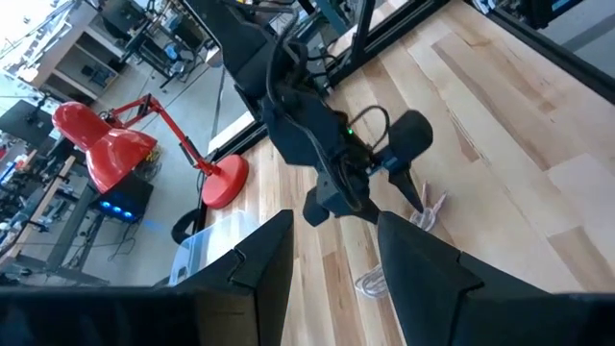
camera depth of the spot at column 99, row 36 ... 4.886m
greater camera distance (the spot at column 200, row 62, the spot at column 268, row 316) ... The spot at column 200, row 62
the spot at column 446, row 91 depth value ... 0.511m
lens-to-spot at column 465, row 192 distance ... 0.399m
